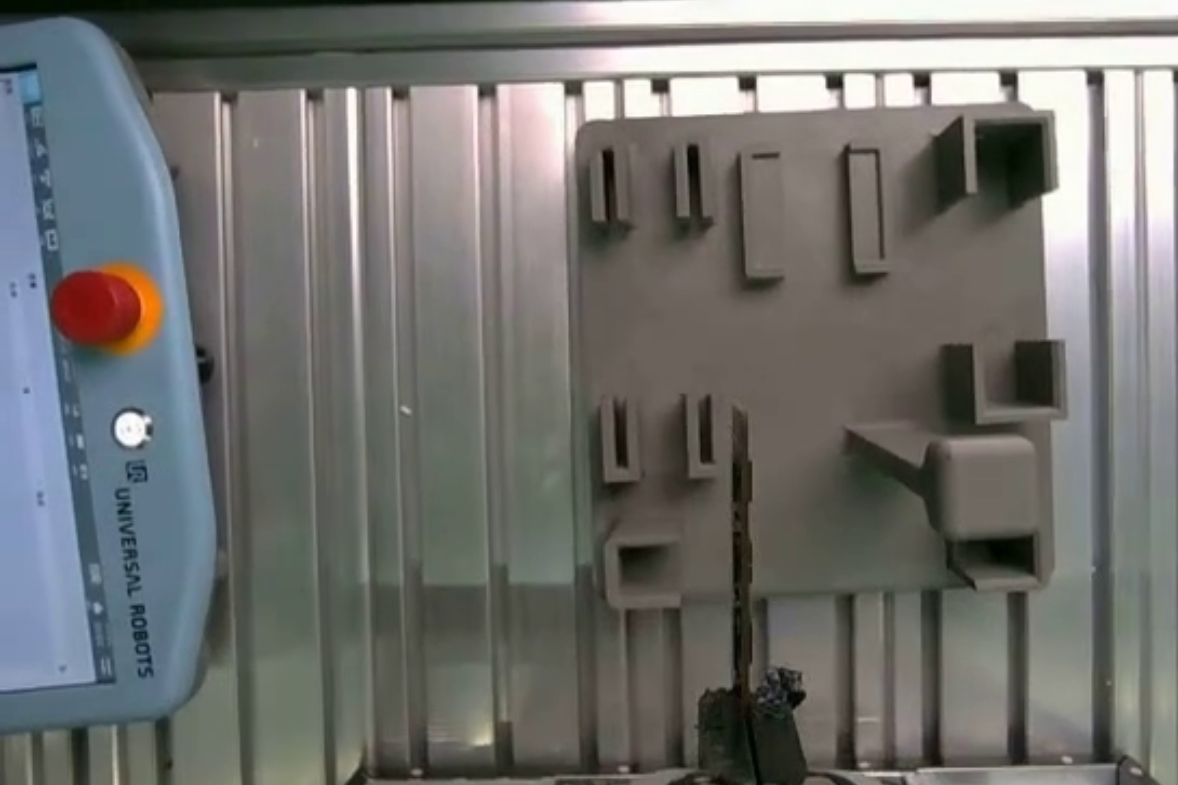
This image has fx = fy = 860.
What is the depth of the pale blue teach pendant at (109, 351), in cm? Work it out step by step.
Real size ≈ 28.7 cm
Opposite edges: (109, 35), (109, 723)
Size in the image = 723 - 35 = 688 px
Distance from the camera = focal length · real size / size in the image = 860 · 28.7 / 688 = 35.9 cm
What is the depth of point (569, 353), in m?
0.39
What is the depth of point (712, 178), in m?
0.36
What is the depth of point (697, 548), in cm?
38.6
